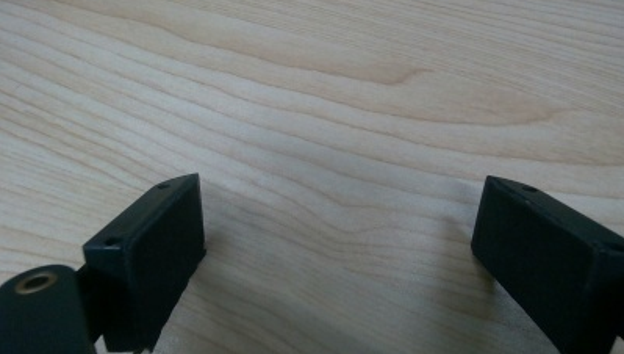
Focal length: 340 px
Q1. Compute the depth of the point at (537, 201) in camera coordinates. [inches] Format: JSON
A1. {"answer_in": 2.9}

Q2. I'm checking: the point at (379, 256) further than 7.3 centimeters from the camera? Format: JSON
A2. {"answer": true}

